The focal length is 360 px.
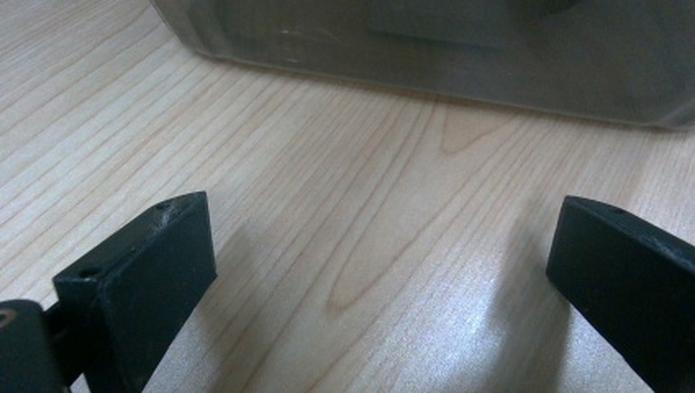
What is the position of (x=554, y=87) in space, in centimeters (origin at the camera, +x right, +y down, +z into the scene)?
(6.3, -3.3, 10.8)

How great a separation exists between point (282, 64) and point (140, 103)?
5.0 centimetres

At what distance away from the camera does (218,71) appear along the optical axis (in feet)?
0.417

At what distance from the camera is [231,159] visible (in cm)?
11.1

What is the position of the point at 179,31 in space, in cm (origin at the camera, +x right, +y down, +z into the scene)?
(-5.7, -5.6, 11.9)

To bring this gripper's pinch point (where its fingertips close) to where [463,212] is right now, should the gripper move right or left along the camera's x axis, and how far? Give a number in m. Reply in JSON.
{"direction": "right", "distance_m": 0.024}

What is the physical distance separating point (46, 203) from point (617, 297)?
147 millimetres

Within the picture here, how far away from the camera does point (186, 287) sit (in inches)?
2.93

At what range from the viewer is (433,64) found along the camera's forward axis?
0.109 m

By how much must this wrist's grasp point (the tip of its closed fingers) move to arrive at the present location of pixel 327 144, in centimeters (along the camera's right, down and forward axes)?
(-1.6, -2.4, 0.0)

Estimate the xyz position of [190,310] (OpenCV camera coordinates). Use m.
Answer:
(-0.034, 0.025, 0.077)

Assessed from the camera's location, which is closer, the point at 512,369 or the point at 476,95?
the point at 512,369

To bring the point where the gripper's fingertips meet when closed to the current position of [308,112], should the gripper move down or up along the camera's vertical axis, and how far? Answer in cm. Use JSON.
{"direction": "up", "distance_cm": 3.6}

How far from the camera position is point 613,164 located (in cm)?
11.2

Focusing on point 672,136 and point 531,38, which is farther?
point 672,136

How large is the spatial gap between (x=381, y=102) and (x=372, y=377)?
8.4 centimetres

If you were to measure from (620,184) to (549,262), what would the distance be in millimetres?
39

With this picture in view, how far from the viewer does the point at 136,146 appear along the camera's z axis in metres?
0.113

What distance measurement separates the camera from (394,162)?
111 mm

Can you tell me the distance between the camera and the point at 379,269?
9.7cm

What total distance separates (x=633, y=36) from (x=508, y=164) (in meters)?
0.043

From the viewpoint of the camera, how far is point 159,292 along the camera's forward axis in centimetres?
6.6

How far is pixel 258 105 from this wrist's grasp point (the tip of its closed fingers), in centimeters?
5.6

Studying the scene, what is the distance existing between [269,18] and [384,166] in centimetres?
5.6
